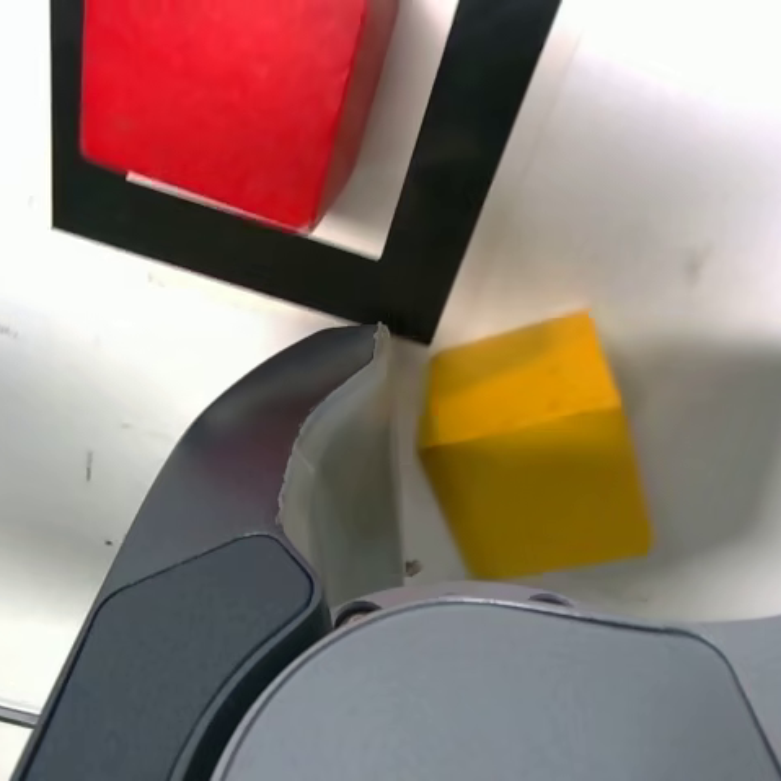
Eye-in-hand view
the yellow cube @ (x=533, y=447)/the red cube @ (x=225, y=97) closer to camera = red cube
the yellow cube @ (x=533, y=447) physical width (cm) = 3.9
